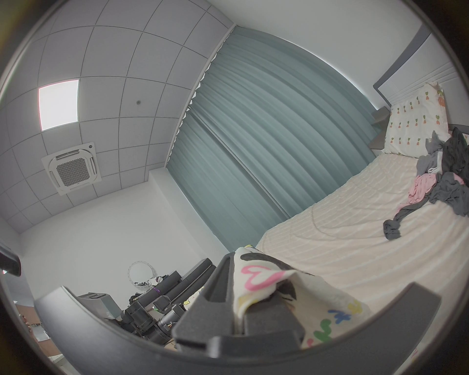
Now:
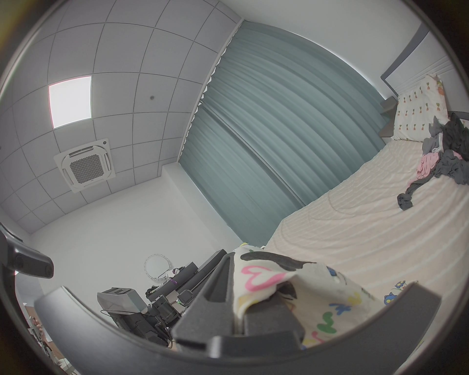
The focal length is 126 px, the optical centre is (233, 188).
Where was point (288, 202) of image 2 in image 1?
[273, 214]
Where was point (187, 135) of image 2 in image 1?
[175, 140]
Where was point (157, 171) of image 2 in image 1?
[144, 175]
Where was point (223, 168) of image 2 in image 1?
[208, 176]
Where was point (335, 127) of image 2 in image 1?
[323, 138]
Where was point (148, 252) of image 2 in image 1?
[132, 258]
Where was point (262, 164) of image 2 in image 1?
[247, 174]
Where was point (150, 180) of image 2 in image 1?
[136, 185]
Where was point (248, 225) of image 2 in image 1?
[233, 235]
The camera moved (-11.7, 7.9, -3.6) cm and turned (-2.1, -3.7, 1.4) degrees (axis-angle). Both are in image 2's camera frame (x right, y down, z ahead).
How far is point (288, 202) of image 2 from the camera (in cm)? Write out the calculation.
Match in image 1: (273, 214)
Lens distortion: small
Corrected for the turn = (273, 214) rotated by (2.1, 3.7, -1.4) degrees = (282, 209)
Disparity in y = 209 - 202 = 7 px, too small to triangulate
Depth by eye ≈ 178.7 cm
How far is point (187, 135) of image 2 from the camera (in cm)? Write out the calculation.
Match in image 1: (175, 140)
Lens distortion: too large to triangulate
Depth by eye ≈ 262.9 cm
